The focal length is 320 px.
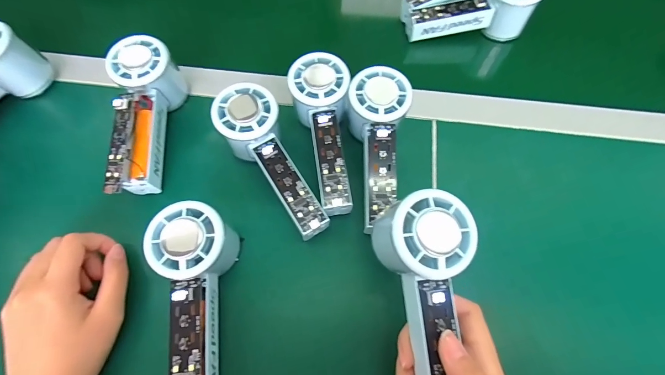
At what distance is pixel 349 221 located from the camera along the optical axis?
305 mm

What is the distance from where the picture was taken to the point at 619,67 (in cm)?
128.1

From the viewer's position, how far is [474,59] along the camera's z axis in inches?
17.42

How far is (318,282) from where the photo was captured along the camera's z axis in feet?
0.961

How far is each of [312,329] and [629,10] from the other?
5.118ft

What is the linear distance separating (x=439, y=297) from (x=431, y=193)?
67mm

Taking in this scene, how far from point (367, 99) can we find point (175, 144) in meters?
0.210

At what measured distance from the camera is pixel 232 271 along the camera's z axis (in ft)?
0.915

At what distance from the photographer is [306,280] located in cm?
29.3

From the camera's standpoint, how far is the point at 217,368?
24.5cm

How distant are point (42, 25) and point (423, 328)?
1515mm

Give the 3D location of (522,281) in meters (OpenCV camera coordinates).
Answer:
(0.350, 0.172, 0.594)

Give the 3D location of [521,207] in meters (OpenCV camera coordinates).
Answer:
(0.339, 0.036, 0.580)

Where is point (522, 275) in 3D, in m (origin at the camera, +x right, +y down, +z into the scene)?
(0.350, 0.162, 0.593)

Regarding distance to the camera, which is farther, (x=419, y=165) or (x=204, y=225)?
(x=419, y=165)

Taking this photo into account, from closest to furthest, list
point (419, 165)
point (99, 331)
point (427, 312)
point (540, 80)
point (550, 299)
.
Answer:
point (427, 312) → point (99, 331) → point (419, 165) → point (550, 299) → point (540, 80)

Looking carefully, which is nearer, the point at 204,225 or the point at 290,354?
the point at 204,225

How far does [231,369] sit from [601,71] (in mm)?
1759

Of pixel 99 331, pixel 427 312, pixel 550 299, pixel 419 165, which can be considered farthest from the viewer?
pixel 550 299

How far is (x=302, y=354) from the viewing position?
0.271 metres

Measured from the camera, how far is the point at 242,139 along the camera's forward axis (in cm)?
28.3

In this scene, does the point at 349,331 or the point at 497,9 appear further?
the point at 497,9

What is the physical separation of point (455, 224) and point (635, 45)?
151.8cm
